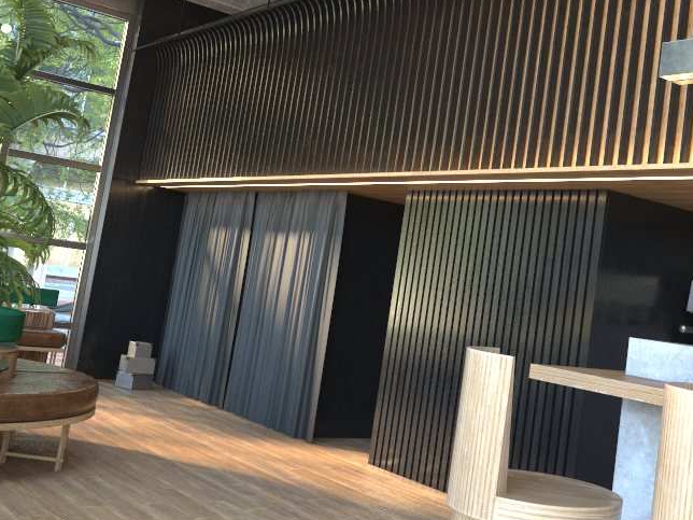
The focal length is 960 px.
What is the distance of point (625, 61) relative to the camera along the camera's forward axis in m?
4.92

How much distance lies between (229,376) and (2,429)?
3.78m

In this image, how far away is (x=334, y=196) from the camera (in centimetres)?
799

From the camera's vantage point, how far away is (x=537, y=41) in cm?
551

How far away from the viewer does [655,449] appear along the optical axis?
3677mm

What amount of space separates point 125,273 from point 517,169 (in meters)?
5.99

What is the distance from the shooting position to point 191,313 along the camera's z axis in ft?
32.9

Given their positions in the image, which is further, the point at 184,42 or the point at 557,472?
the point at 184,42

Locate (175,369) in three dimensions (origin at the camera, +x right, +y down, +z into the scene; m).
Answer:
(-1.68, 1.08, 10.11)

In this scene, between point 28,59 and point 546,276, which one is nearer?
point 546,276

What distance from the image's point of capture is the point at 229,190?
31.4 ft

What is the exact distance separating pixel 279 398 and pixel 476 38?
3.70m

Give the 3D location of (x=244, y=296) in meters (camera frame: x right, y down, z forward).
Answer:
(-0.91, 0.33, 9.09)

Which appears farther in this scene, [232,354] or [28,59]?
[232,354]

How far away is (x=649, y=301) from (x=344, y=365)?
3.14 metres

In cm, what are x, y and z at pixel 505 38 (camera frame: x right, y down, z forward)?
(97, -137, 576)

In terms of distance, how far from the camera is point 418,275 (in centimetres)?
698

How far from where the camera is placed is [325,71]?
754 cm

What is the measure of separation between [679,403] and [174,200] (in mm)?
8812

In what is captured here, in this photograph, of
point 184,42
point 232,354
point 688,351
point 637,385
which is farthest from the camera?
point 184,42

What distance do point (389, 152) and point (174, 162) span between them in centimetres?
371

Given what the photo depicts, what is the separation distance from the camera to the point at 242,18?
8602 mm

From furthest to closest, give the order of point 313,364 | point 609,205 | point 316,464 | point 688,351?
point 313,364 → point 316,464 → point 609,205 → point 688,351
